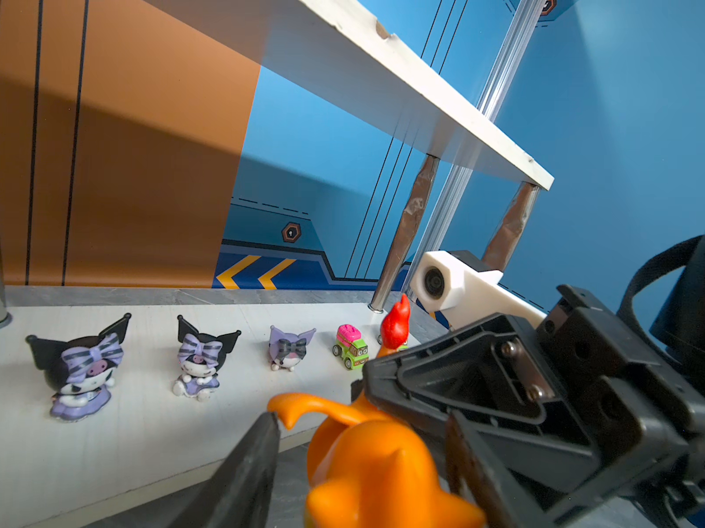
Operator: I need to know which is nearer the camera, the spot at <53, 20> or the spot at <482, 133>.
Options: the spot at <482, 133> | the spot at <53, 20>
Robot: the spot at <482, 133>
Operator: Looking at this photo, what's the depth of the spot at <151, 228>?
Options: 422.0 cm | 99.3 cm | 48.1 cm | 204.7 cm
Robot: 48.1 cm
Operator: Of the two, the spot at <519, 434> and the spot at <669, 236>, which is closest to the camera?
Options: the spot at <519, 434> | the spot at <669, 236>
Robot: the spot at <519, 434>
Operator: Range to the spot at <561, 324>?
Options: 20.4 cm | 12.8 cm | 8.1 cm | 5.1 cm
Robot: 12.8 cm
Operator: How far does the camera sit from the spot at <159, 262>?
Options: 50.9 cm | 81.5 cm
Robot: 50.9 cm
